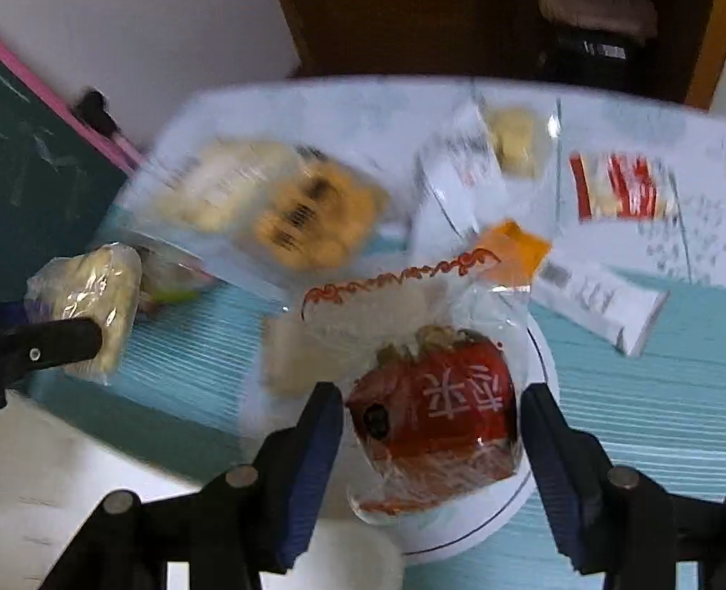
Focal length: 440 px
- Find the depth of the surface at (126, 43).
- 83.5 cm
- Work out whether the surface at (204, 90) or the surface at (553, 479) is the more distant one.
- the surface at (204, 90)
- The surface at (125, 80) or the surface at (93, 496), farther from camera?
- the surface at (125, 80)
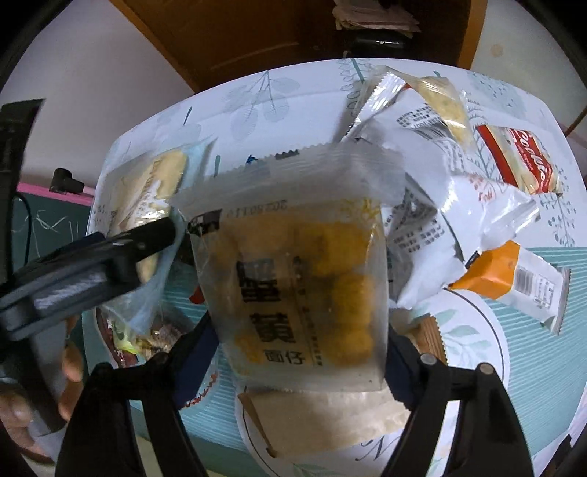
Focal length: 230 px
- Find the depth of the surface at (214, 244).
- 7.8 cm
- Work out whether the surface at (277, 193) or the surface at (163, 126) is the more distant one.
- the surface at (163, 126)
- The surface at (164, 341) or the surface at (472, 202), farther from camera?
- the surface at (164, 341)
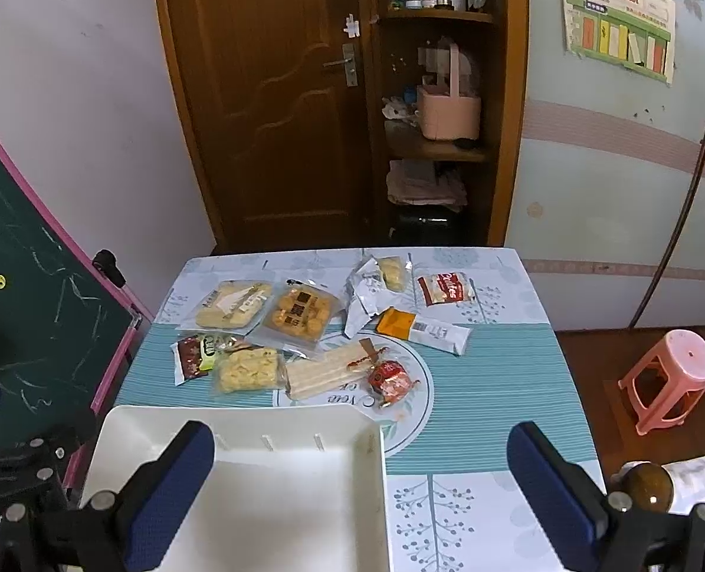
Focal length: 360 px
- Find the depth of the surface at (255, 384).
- 43.1 cm
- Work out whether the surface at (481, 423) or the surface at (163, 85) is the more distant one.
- the surface at (163, 85)
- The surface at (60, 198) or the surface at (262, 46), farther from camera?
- the surface at (262, 46)
